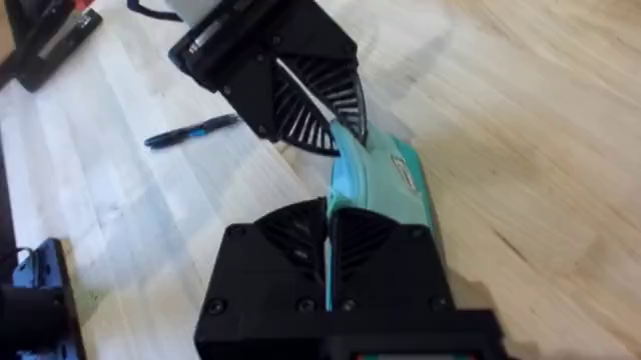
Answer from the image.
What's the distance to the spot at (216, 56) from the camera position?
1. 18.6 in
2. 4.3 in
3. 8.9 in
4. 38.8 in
3. 8.9 in

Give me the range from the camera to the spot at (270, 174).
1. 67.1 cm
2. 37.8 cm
2. 37.8 cm

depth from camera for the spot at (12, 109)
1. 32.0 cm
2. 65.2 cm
2. 65.2 cm

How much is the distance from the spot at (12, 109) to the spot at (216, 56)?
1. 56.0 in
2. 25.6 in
2. 25.6 in

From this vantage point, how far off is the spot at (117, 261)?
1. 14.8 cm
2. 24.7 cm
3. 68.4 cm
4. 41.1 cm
4. 41.1 cm

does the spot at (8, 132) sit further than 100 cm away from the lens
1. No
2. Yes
1. No

